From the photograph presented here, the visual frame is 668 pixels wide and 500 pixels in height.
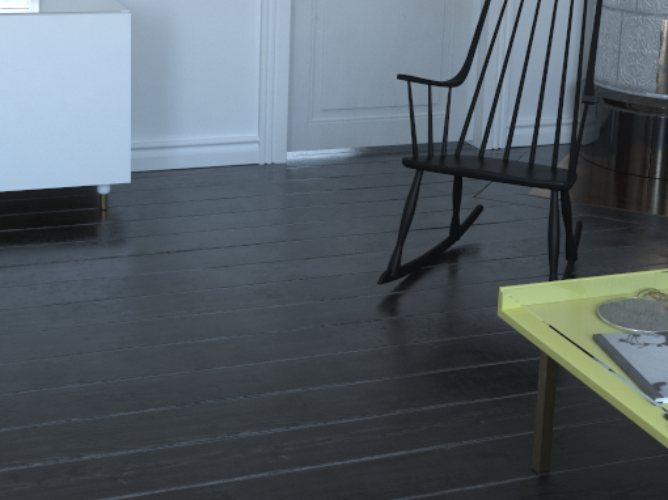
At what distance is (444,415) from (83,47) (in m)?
1.87

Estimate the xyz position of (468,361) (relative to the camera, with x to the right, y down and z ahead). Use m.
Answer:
(0.35, 0.29, 3.11)

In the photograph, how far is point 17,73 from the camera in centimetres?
383

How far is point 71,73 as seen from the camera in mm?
3895

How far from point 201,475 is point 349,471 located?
316mm

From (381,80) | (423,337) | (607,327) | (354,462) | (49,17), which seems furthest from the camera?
(607,327)

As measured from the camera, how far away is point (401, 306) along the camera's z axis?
11.3ft

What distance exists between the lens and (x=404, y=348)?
10.4 ft

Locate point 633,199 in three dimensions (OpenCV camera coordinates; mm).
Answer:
(1162, -200, 4553)

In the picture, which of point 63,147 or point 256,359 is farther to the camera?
point 63,147

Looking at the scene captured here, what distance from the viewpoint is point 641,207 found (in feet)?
14.6

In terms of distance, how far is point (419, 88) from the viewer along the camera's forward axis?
5084 mm

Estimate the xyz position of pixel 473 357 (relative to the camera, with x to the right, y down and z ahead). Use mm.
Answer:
(366, 278, 3138)

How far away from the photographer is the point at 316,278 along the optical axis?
11.9 feet

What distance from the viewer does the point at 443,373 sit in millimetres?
3040

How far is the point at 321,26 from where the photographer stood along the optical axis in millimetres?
4826

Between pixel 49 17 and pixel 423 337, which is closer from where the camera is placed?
pixel 423 337

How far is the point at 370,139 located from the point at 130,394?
2.46 m

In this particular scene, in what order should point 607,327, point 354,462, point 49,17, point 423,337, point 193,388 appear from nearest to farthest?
point 354,462 → point 193,388 → point 423,337 → point 49,17 → point 607,327

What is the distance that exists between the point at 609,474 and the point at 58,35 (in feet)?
7.54

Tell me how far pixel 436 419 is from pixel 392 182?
196cm

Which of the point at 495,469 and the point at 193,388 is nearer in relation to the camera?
the point at 495,469

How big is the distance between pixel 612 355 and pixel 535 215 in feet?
21.5
